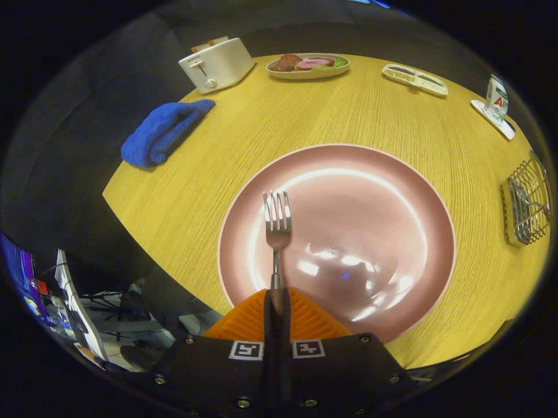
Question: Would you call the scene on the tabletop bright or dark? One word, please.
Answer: Bright

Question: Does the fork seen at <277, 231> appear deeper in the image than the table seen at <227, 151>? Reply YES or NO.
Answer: NO

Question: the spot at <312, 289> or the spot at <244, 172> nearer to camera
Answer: spot at <312, 289>

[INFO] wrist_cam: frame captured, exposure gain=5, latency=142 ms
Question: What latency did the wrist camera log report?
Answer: It reported 142 ms.

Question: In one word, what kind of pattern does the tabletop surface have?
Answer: Woodgrain

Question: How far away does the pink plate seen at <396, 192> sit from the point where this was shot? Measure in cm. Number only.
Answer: 15.5

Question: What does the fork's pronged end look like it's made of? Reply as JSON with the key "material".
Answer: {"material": "metal"}

